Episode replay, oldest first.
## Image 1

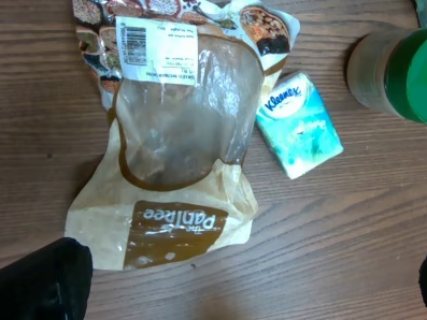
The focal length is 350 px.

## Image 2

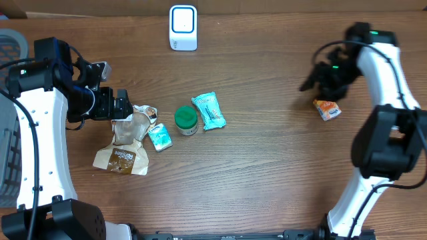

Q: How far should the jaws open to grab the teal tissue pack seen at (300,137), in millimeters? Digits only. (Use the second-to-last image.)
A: 53
